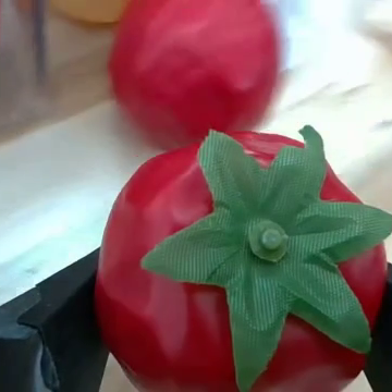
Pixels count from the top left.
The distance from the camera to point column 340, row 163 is 7.3 in.
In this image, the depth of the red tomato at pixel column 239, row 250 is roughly 2.4 in.
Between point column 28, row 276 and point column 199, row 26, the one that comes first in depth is point column 199, row 26.
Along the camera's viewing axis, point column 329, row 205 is 2.6 in out.
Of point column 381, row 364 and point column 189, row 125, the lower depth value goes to point column 381, row 364.
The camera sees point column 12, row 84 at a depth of 6.1 in.
